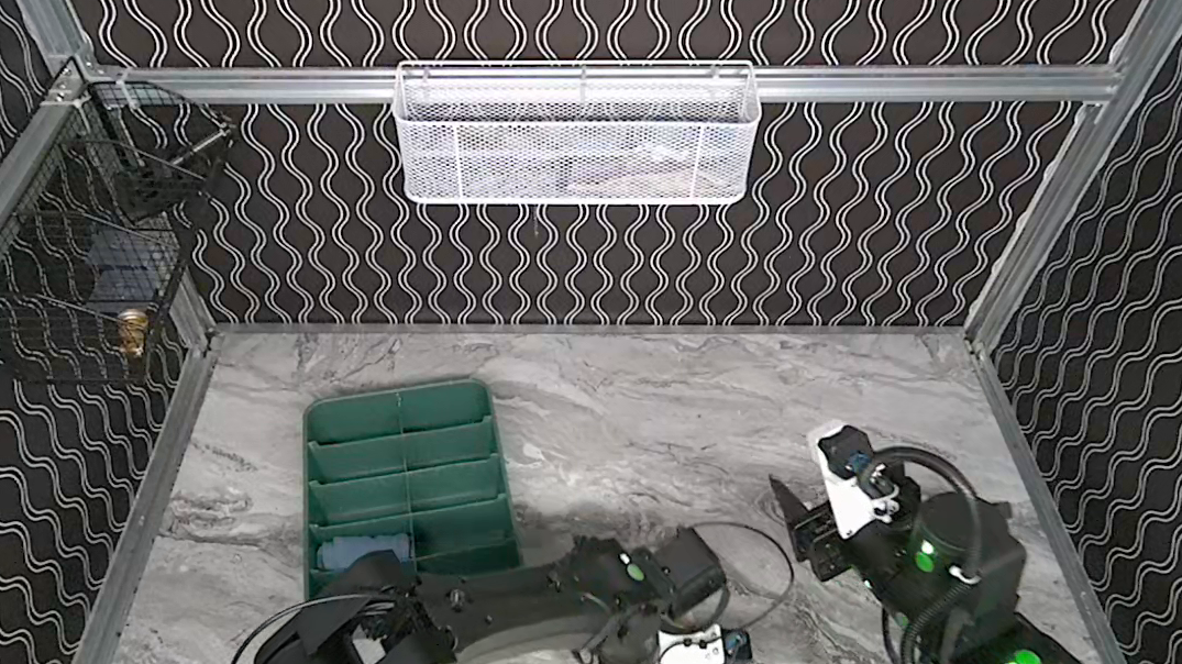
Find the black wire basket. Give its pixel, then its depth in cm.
(85, 259), 93.9 cm
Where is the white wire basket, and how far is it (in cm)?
(461, 143), 87.4 cm
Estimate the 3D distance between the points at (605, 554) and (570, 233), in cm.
60.8
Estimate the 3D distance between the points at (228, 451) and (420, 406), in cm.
27.3
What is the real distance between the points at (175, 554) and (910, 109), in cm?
104.5
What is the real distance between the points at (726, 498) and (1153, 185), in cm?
59.1
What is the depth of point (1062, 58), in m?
0.943
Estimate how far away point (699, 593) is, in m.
0.736
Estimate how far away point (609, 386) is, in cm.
116.8
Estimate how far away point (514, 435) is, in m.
1.104
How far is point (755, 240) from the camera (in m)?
1.152
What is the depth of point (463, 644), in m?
0.519
